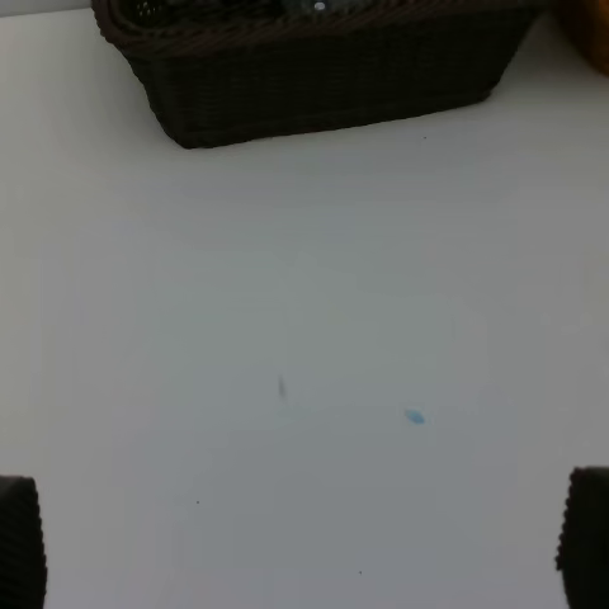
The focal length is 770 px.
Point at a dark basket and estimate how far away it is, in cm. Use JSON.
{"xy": [311, 76], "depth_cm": 45.5}
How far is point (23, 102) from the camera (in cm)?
53.9
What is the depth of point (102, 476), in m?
0.364
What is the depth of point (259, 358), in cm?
40.6
